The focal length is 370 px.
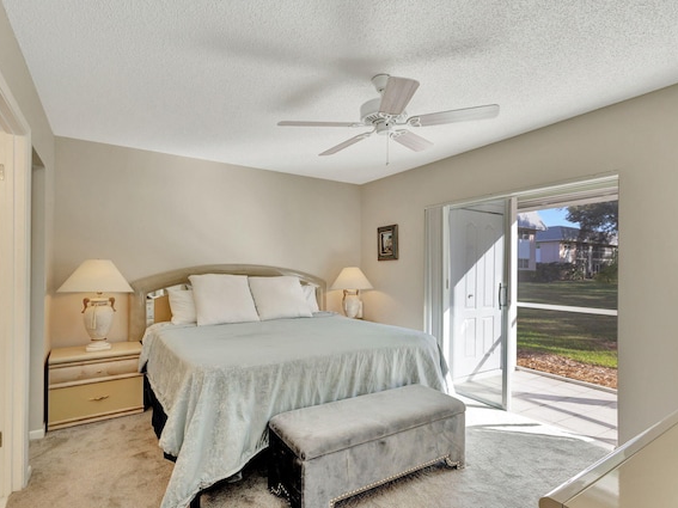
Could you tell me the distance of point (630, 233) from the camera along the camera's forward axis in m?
2.56

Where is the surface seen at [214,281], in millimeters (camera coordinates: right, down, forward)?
(-1238, 274, 3676)

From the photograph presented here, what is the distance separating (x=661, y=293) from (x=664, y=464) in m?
2.21

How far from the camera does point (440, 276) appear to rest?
406cm

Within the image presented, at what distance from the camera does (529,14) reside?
171cm

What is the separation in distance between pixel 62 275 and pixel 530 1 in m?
4.01

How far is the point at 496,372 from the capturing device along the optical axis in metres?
4.26

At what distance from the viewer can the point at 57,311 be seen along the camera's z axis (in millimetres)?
3320

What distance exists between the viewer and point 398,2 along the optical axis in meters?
1.64

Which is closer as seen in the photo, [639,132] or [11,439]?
[11,439]

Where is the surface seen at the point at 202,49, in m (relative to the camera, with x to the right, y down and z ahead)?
(-0.74, -1.11, 2.01)

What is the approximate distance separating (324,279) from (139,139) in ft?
8.76

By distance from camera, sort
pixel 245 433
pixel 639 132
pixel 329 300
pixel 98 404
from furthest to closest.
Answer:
pixel 329 300 > pixel 98 404 > pixel 639 132 > pixel 245 433

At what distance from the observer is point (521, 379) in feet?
15.3

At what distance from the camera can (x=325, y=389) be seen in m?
2.38

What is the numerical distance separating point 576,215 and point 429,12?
395 centimetres

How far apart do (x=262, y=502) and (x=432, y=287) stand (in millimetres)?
2738

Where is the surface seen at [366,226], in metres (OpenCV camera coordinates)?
(0.39, -0.39, 5.24)

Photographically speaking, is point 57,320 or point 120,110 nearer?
point 120,110

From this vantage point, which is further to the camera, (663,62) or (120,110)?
(120,110)

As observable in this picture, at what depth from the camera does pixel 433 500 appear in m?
2.07

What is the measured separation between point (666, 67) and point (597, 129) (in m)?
0.62

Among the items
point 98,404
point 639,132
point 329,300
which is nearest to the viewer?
point 639,132
